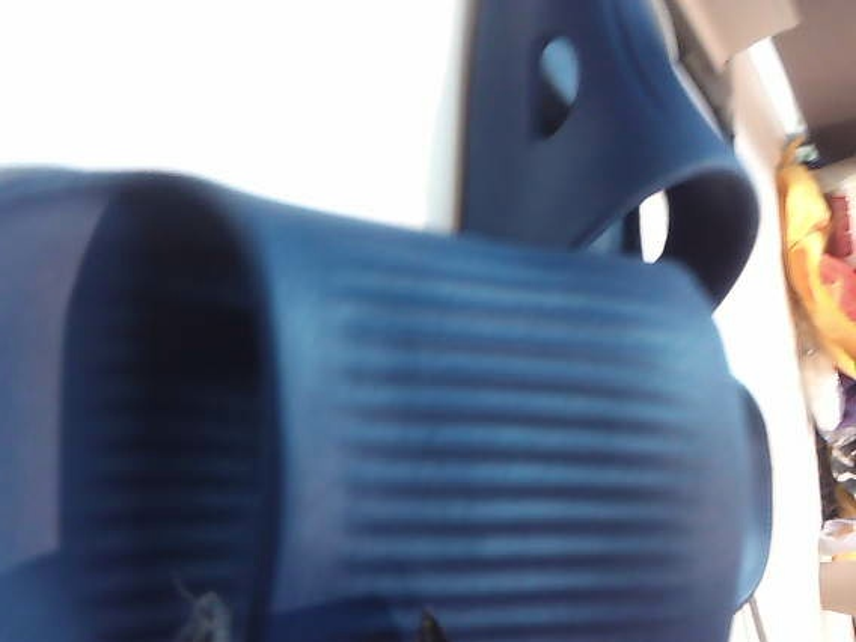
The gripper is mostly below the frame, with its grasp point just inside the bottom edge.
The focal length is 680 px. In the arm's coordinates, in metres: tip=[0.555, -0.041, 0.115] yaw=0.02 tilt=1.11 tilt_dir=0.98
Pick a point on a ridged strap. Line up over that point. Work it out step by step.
Ridged strap: at (495, 424)
Where the gripper would land: (311, 636)
Error right in the image ~ 0.023 m
Error up in the image ~ 0.033 m
Image right, in the arm's axes = (cos(yaw), sin(yaw)) = (cos(0.02), sin(0.02)) = (1.000, 0.020)
Image up, in the arm's axes = (-sin(yaw), cos(yaw)) = (-0.020, 1.000)
Move = error right * image right + error up * image up = 0.023 * (1.000, 0.020) + 0.033 * (-0.020, 1.000) = (0.022, 0.033) m
New position = tip + move = (0.555, -0.041) + (0.022, 0.033) = (0.577, -0.008) m
Length of the move = sqrt(0.022**2 + 0.033**2) = 0.040 m
Already lined up (within 0.02 m)? 0.040 >= 0.02, so no
